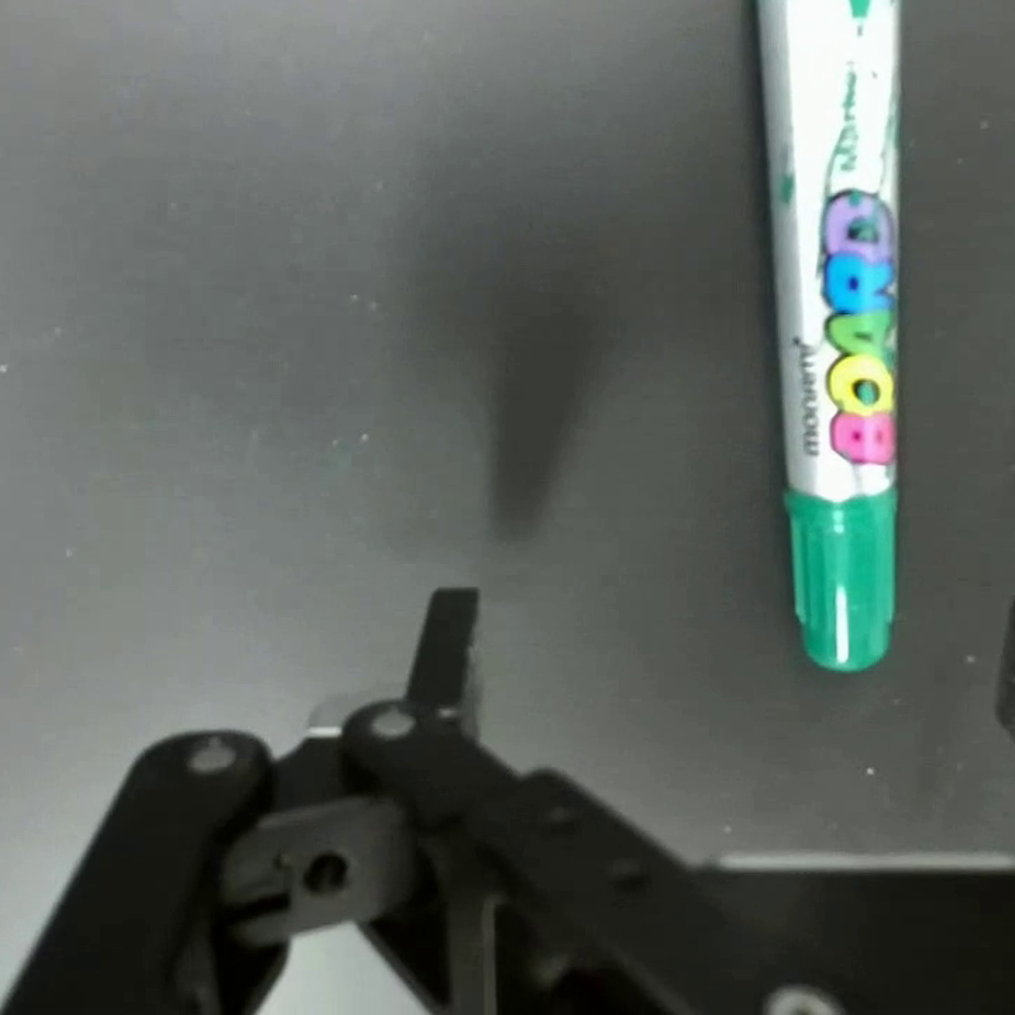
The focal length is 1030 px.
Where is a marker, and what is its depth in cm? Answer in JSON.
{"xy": [836, 575], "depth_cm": 17.1}
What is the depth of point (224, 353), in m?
0.168
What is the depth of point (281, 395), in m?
0.171
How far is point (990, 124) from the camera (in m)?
0.164
